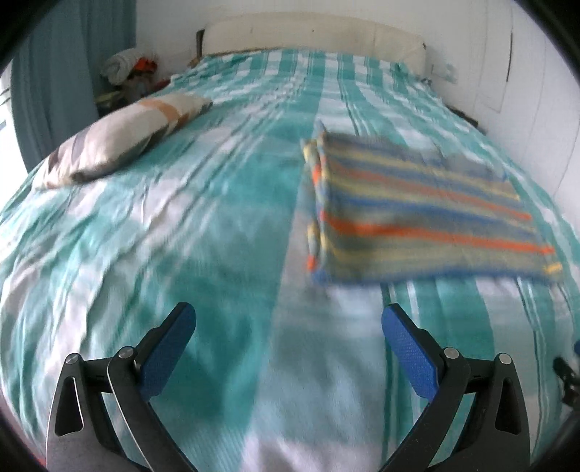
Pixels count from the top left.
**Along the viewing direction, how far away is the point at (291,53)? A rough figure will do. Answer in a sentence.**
From the viewpoint of this photo, the point at (291,53) is 0.98 metres away.

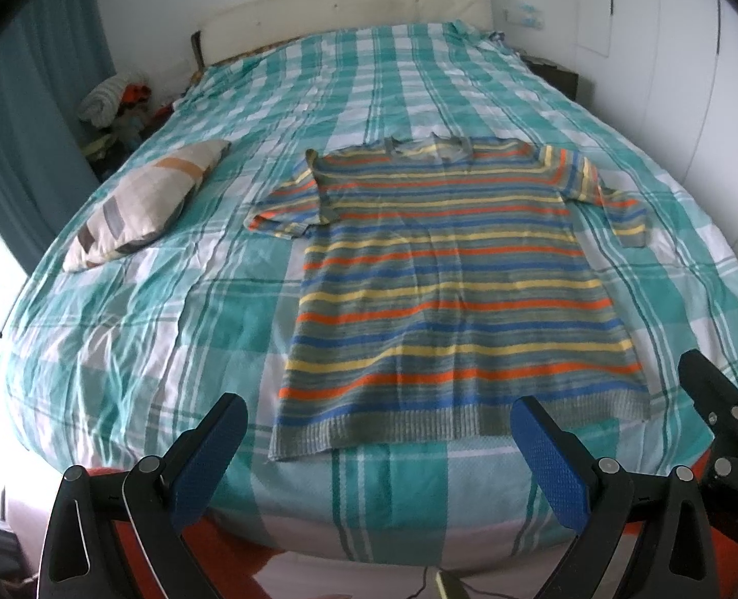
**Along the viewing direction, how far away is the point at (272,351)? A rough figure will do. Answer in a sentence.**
From the viewpoint of this photo, the point at (272,351) is 0.33 metres away.

